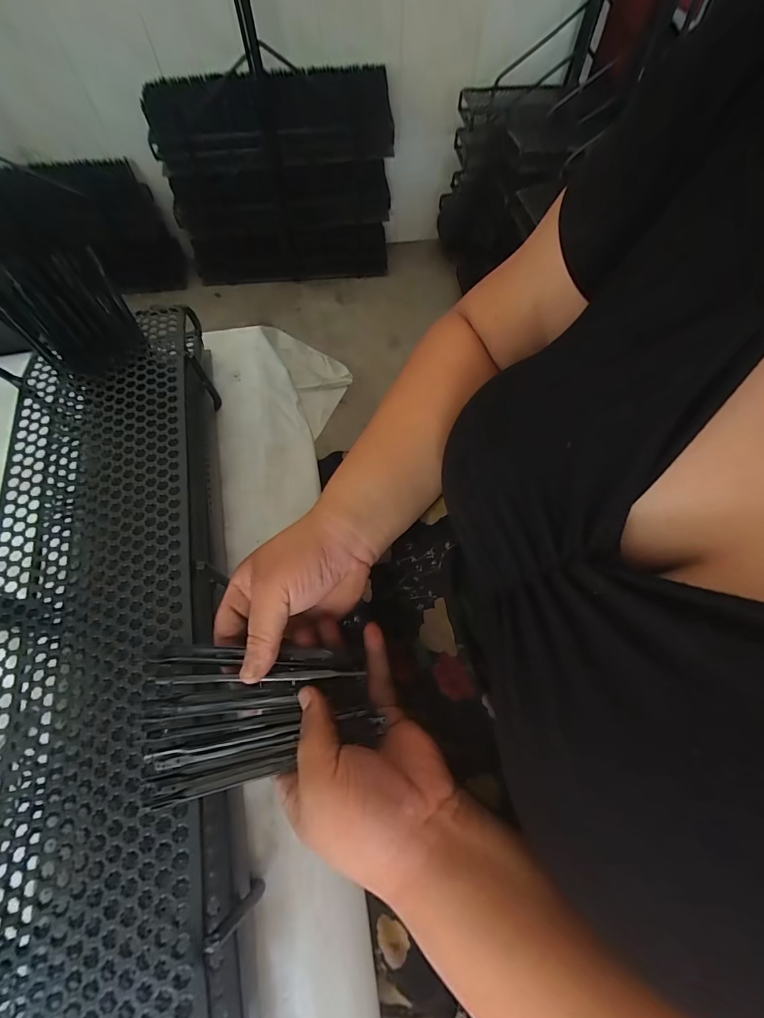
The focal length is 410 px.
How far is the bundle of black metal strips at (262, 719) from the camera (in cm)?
25.3
